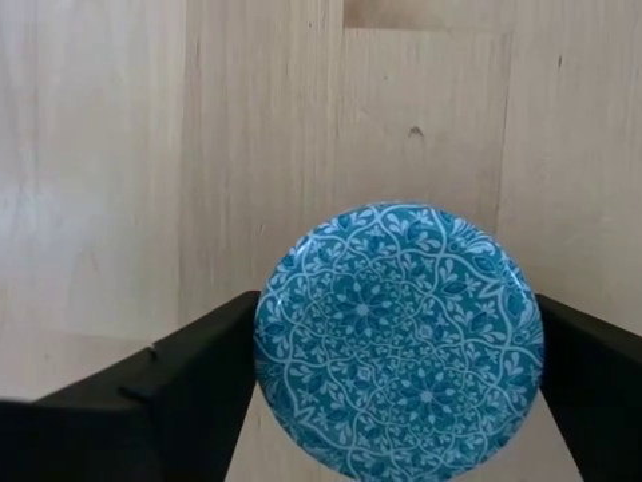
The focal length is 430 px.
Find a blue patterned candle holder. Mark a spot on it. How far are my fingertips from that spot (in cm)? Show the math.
Where the fingertips would meet: at (399, 313), depth ≈ 10.9 cm
Blue patterned candle holder: at (400, 335), depth ≈ 9.0 cm
Forward = object depth - fingertip depth = 9.0 - 10.9 = -1.9 cm
Right of the fingertips ≈ -0.2 cm
Down from the fingertips ≈ 0.1 cm
Total distance = sqrt(forward^2 + right^2 + down^2) = sqrt((-1.9)^2 + (-0.2)^2 + 0.1^2) = 1.9 cm
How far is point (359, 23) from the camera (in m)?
0.12
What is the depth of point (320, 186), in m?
0.13
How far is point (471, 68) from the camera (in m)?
0.12
